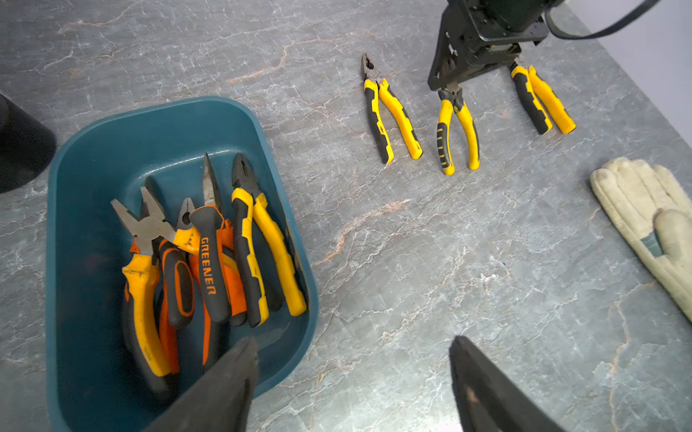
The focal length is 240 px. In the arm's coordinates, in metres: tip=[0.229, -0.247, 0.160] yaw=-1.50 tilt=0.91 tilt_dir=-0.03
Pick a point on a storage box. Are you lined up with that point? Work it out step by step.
Storage box: at (75, 261)
Going straight down, the gripper lands at: (327, 340)
Error right in the picture: about -0.190 m
Error up in the picture: about 0.051 m
Picture right, in the arm's axes = (cos(yaw), sin(yaw)) = (cos(-1.50), sin(-1.50)) = (0.071, -0.997)
Picture up, in the arm's axes = (-sin(yaw), cos(yaw)) = (0.997, 0.071)
Move = error right * picture right + error up * picture up = -0.190 * (0.071, -0.997) + 0.051 * (0.997, 0.071) = (0.037, 0.193) m
New position = tip + move = (0.229, -0.247) + (0.037, 0.193) = (0.266, -0.054) m
Length of the move = sqrt(0.037^2 + 0.193^2) = 0.197 m
Lined up (within 0.02 m)? 0.197 >= 0.02, so no
